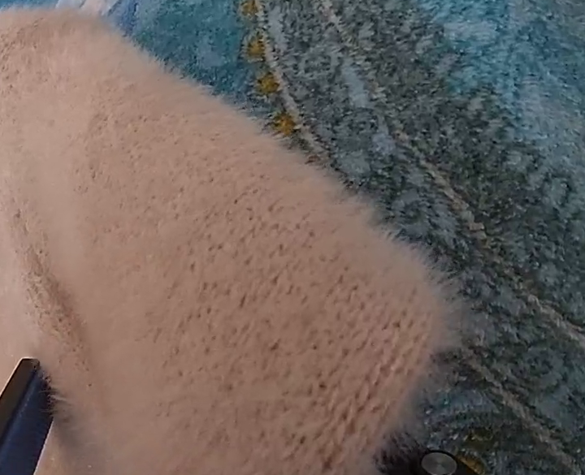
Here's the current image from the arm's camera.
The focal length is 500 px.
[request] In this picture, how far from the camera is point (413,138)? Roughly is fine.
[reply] 11 centimetres.
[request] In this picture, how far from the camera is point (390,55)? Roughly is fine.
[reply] 11 centimetres.
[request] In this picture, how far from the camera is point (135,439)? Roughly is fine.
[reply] 9 centimetres.
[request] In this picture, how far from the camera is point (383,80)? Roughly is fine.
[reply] 11 centimetres.
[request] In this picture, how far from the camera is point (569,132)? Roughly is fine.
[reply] 9 centimetres.
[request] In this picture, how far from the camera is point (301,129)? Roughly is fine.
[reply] 13 centimetres.
